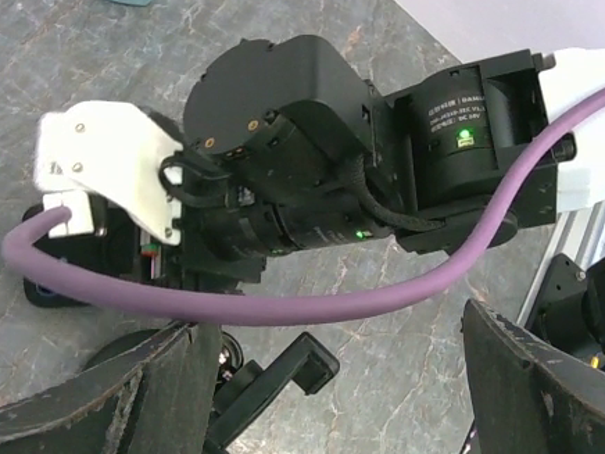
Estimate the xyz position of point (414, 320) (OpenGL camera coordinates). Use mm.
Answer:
(106, -88, -504)

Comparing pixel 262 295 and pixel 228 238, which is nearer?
pixel 228 238

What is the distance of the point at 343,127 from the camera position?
219mm

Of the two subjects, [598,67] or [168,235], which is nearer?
[598,67]

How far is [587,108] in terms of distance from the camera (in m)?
0.22

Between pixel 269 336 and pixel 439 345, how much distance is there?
167 mm

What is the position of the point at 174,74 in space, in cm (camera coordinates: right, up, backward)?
(-11.7, 14.1, -51.8)

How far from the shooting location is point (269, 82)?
0.22 m

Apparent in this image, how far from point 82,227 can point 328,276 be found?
0.886 ft

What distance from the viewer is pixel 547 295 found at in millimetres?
568

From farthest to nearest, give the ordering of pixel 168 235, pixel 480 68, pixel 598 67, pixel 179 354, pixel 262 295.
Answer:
pixel 262 295, pixel 168 235, pixel 480 68, pixel 598 67, pixel 179 354

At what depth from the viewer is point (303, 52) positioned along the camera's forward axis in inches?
8.51

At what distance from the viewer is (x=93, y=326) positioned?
1.310ft

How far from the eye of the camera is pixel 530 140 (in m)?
0.23

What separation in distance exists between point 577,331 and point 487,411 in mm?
448

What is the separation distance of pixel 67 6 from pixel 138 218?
325mm

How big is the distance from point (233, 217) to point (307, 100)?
113 millimetres

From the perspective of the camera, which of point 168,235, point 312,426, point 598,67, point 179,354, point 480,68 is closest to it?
point 179,354

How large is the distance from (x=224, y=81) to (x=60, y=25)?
33.3cm

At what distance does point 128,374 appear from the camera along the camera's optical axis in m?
0.10

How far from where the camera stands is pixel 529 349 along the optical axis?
0.10 metres

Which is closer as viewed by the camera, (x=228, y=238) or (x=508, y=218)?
(x=508, y=218)

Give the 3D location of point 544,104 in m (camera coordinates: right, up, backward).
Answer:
(0.106, 0.054, -0.232)
